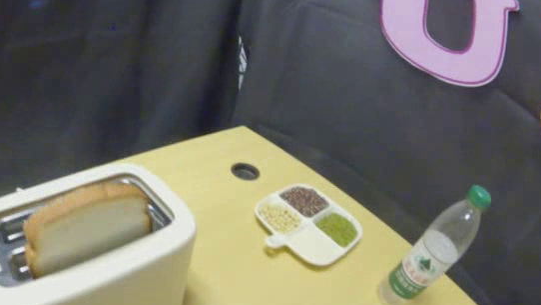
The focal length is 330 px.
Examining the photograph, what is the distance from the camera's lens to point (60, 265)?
0.165m

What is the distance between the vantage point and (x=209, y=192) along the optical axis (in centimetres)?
53.4

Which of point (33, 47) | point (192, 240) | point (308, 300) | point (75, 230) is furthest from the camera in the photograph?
point (33, 47)

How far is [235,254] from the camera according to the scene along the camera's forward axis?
0.427 m

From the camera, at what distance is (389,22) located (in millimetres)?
575

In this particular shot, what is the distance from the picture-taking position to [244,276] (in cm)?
39.7

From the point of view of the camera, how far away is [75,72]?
22.76 inches

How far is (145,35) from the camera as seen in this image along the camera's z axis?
66.0 centimetres

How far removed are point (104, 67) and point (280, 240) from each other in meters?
0.536

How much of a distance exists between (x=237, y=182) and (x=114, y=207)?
15.81 inches

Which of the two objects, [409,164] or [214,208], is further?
[409,164]

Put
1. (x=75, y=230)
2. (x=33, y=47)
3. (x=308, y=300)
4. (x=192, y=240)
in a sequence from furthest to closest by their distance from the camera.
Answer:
(x=33, y=47), (x=308, y=300), (x=192, y=240), (x=75, y=230)

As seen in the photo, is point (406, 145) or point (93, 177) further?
point (406, 145)

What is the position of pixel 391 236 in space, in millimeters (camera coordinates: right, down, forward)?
(235, 160, 565)

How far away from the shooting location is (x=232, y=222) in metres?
0.484

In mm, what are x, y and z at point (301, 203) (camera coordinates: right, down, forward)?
(54, 94, 543)

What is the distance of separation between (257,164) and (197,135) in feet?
0.855

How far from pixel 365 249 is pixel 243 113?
1.614ft

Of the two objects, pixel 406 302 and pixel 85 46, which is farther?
pixel 85 46

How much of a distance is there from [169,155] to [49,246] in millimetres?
459

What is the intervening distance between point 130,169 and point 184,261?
0.108m

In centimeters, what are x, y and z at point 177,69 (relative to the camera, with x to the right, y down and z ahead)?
(-20.5, -23.1, 73.4)

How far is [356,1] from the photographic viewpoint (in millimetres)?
601
